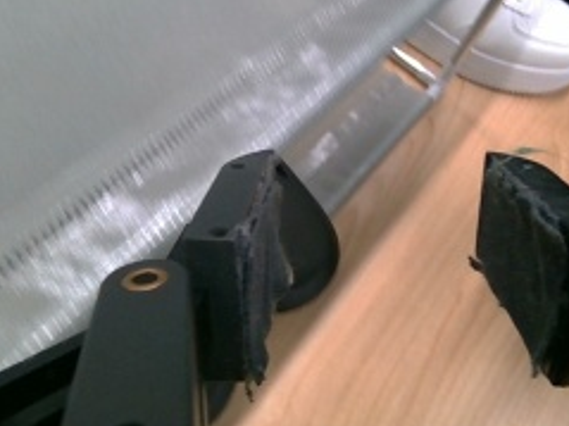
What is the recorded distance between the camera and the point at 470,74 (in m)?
0.445

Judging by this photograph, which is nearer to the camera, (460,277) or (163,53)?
(163,53)

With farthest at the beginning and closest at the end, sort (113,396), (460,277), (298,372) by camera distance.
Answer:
1. (460,277)
2. (298,372)
3. (113,396)

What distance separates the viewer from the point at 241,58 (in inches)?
6.54

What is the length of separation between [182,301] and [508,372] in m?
0.321

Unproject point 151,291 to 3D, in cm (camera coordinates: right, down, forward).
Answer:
(-1.8, 1.1, 7.3)

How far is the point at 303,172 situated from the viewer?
1.217 feet

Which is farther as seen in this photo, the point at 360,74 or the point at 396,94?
the point at 396,94

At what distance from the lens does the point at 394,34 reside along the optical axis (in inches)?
6.68

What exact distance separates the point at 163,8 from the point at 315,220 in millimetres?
176

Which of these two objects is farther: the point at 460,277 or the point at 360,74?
the point at 460,277

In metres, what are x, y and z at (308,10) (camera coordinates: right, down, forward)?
(0.008, -0.071, 0.178)

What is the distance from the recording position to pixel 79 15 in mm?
163

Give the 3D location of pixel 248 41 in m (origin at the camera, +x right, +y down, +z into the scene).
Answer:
(-0.012, -0.056, 0.169)

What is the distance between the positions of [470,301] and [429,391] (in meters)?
0.071

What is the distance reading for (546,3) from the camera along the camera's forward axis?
17.04 inches

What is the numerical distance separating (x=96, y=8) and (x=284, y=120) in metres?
0.072

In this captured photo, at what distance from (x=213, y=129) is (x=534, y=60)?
0.382 m

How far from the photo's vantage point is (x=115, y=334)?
6.5cm

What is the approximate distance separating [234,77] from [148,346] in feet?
0.372

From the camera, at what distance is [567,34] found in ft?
1.392

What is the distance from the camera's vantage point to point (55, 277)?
121mm

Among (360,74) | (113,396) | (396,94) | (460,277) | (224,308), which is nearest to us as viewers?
(113,396)
